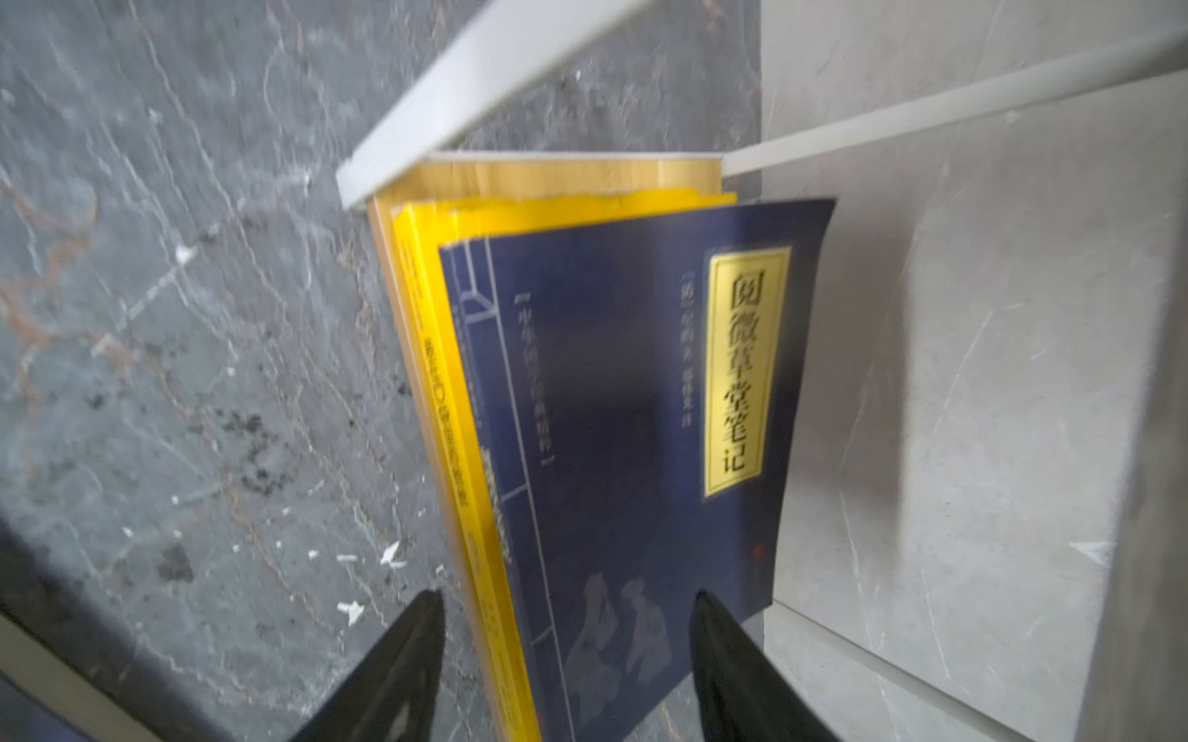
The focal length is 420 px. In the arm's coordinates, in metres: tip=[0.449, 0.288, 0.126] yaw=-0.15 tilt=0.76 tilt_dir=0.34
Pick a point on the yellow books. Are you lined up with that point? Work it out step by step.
Yellow books: pixel (437, 359)
Spot straight below the gripper: (392, 468)
Error right in the image ≈ 0.002 m
Error up in the image ≈ 0.048 m
Image right, in the arm's axes = (cos(yaw), sin(yaw)) = (cos(-0.15), sin(-0.15)) = (0.989, -0.149)
Image up, in the arm's axes = (-sin(yaw), cos(yaw)) = (0.149, 0.989)
Move = error right · image right + error up · image up = 0.002 · (0.989, -0.149) + 0.048 · (0.149, 0.989) = (0.009, 0.047) m
Target = tip + move = (0.449, 0.288) + (0.009, 0.047) = (0.458, 0.335) m
Distance to move = √(0.009² + 0.047²) = 0.048 m
Lined up (within 0.02 m)? 0.048 ≥ 0.02, so no
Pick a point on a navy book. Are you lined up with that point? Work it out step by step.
Navy book: pixel (611, 418)
Spot straight below the gripper: (392, 468)
Error right in the image ≈ 0.040 m
Error up in the image ≈ 0.031 m
Image right, in the arm's axes = (cos(yaw), sin(yaw)) = (cos(-0.15), sin(-0.15)) = (0.989, -0.149)
Image up, in the arm's axes = (-sin(yaw), cos(yaw)) = (0.149, 0.989)
Move = error right · image right + error up · image up = 0.040 · (0.989, -0.149) + 0.031 · (0.149, 0.989) = (0.044, 0.025) m
Target = tip + move = (0.449, 0.288) + (0.044, 0.025) = (0.493, 0.313) m
Distance to move = √(0.044² + 0.025²) = 0.051 m
Lined up (within 0.02 m)? 0.051 ≥ 0.02, so no
